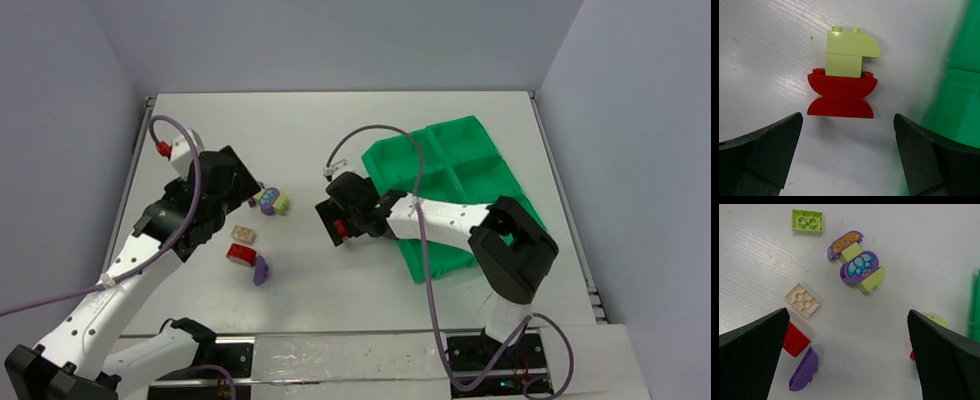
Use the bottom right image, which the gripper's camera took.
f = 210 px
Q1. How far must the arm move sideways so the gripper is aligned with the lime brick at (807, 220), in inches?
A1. left 2.9 in

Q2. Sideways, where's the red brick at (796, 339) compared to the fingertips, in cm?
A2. left 7.8 cm

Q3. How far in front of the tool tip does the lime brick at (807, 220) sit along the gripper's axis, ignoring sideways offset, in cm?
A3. 21.2 cm

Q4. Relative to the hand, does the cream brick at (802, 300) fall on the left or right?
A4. left

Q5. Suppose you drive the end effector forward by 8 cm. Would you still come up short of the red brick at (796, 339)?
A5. no

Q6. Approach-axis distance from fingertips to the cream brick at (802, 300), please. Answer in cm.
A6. 10.8 cm

